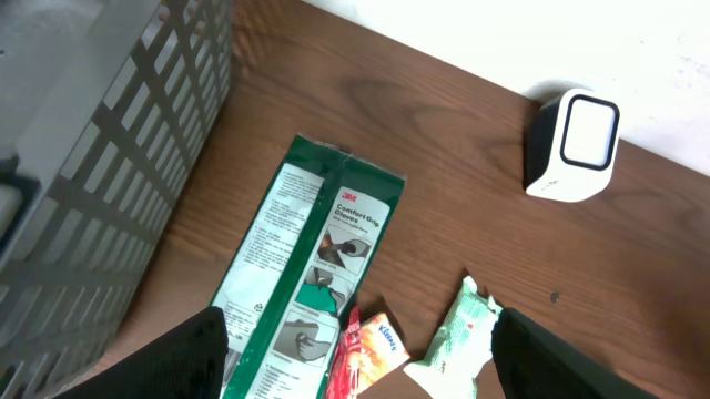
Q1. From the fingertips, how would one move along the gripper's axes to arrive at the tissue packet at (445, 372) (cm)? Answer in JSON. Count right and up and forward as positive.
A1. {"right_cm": 8.9, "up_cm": -24.4, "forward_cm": 17.7}

